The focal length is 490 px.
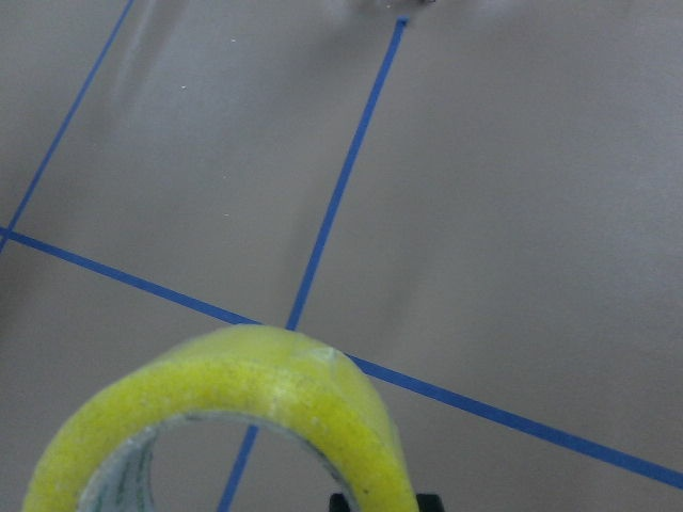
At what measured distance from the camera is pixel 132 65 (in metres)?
0.621

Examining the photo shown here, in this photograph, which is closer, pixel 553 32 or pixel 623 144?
pixel 623 144

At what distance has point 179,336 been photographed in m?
0.472

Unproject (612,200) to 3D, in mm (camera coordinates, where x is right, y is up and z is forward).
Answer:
(217, 44, 394)

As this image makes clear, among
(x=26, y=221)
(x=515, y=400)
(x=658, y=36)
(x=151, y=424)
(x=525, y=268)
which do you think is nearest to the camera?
(x=151, y=424)

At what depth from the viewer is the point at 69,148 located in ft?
1.991

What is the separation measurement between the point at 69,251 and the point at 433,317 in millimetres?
412

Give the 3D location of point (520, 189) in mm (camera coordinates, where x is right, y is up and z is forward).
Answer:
(152, 55, 420)

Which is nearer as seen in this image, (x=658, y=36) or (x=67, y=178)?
(x=658, y=36)

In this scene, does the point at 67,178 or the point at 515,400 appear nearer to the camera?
the point at 515,400

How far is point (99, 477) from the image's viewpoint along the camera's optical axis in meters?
0.106

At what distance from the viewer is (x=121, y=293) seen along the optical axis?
1.675 ft

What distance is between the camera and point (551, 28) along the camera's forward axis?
0.459 metres

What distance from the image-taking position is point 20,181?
0.615 meters

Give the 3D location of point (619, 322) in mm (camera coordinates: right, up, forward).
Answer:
(205, -51, 363)

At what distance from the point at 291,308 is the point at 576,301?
236 millimetres

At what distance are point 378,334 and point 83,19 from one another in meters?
0.616

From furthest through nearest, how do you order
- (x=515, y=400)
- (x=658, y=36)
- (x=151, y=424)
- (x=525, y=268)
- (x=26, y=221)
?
(x=26, y=221) > (x=658, y=36) > (x=525, y=268) > (x=515, y=400) > (x=151, y=424)

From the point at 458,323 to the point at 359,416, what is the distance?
0.308m

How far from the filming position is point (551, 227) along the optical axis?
1.316 feet

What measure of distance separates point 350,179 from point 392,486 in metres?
0.388

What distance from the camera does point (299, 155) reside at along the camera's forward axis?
1.639ft

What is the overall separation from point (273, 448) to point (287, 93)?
0.356 meters
